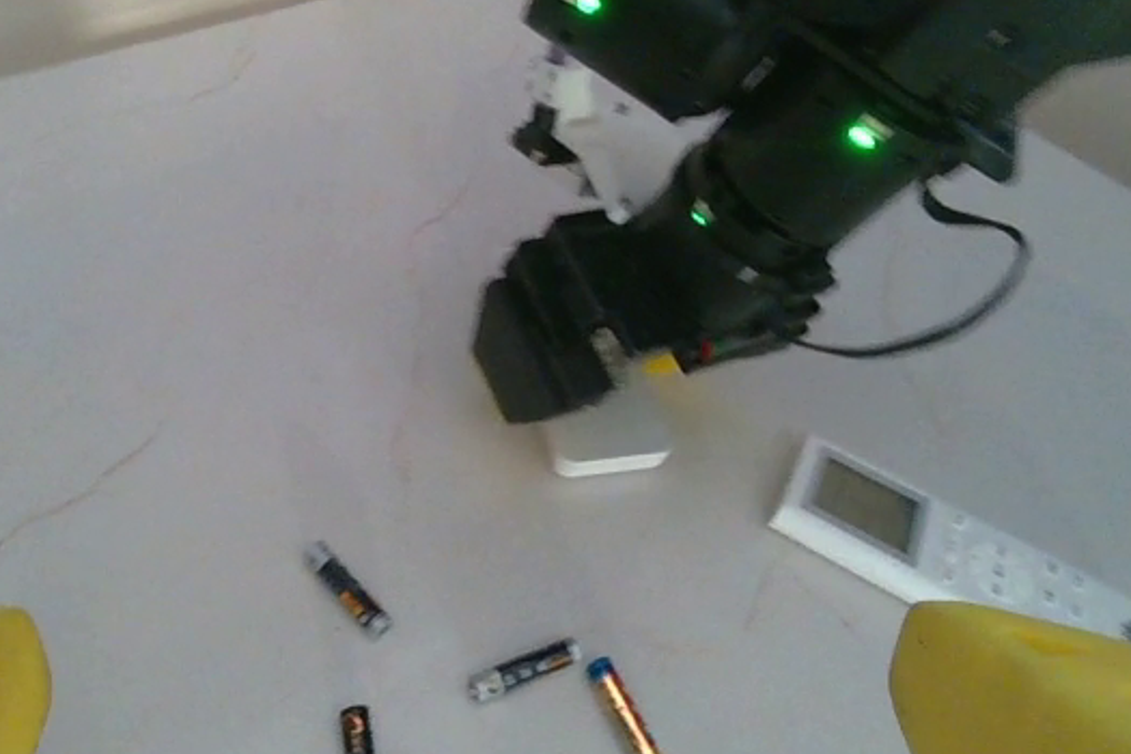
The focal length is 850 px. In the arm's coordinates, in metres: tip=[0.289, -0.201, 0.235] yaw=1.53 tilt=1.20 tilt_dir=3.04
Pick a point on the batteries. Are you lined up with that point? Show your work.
Batteries: at (524, 671)
Where the gripper would land if lowered vertically: below the picture
Offset right in the picture ≈ 0.051 m
Offset up in the picture ≈ 0.081 m
Picture right, in the arm's axes = (cos(yaw), sin(yaw)) = (cos(1.53), sin(1.53)) = (0.041, 0.999)
Picture up, in the arm's axes = (-sin(yaw), cos(yaw)) = (-0.999, 0.041)
Move = offset right × picture right + offset up × picture up = 0.051 × (0.041, 0.999) + 0.081 × (-0.999, 0.041) = (-0.079, 0.054) m
Goal = tip + move = (0.289, -0.201) + (-0.079, 0.054) = (0.210, -0.147) m
Distance to move = √((-0.079)² + 0.054²) = 0.096 m
Lined up (within 0.02 m)? 0.096 ≥ 0.02, so no
